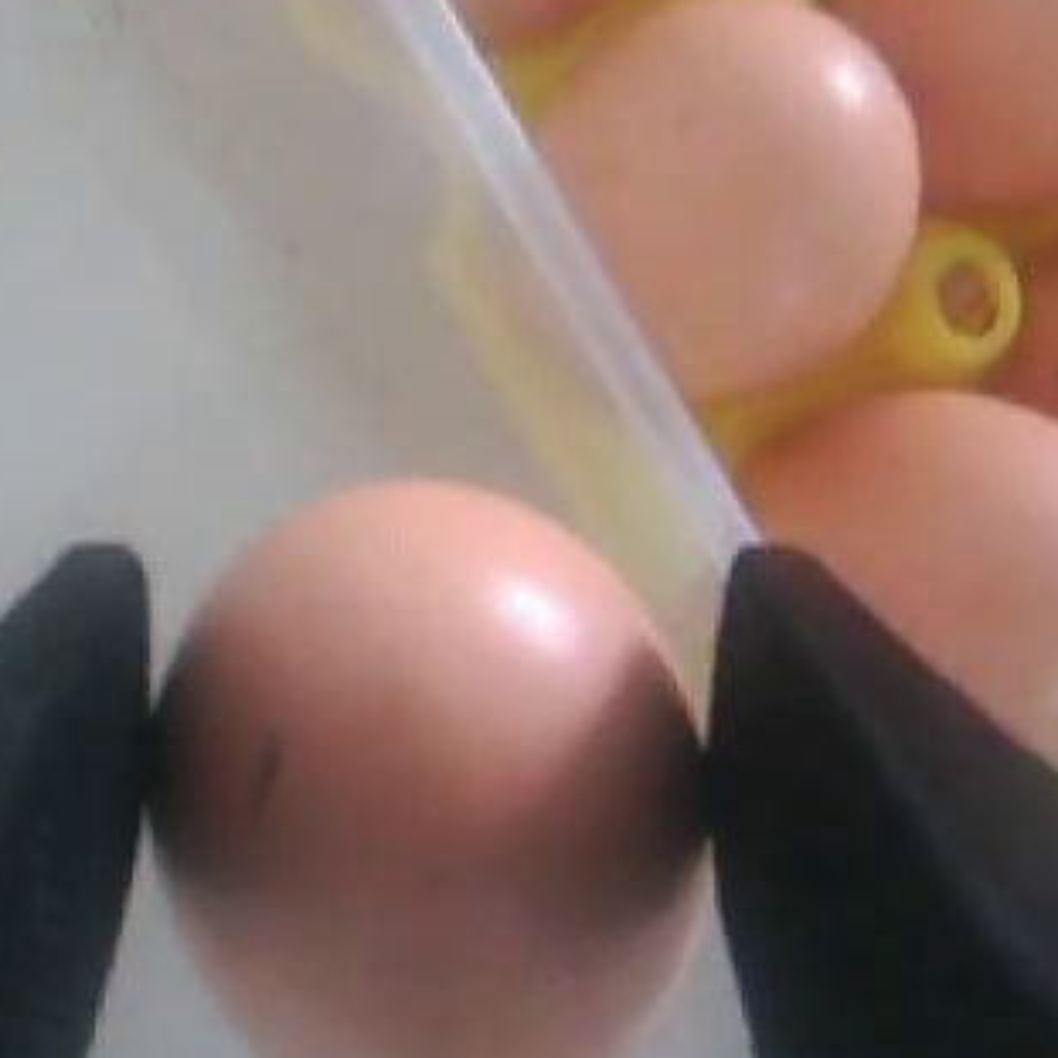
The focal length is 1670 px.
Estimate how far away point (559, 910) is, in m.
0.110
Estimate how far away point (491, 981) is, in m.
0.108
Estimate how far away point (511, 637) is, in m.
0.114
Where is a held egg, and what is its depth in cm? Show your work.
Location: (426, 804)
Edges: (184, 921), (679, 695)
Apparent span = sqrt((679 - 184)^2 + (921 - 695)^2) = 544 px
Actual span ≈ 3.8 cm
Depth = focal length * actual span / apparent span = 1670 * 3.8 / 544 = 11.7 cm
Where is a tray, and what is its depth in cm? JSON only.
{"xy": [974, 297], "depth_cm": 20.0}
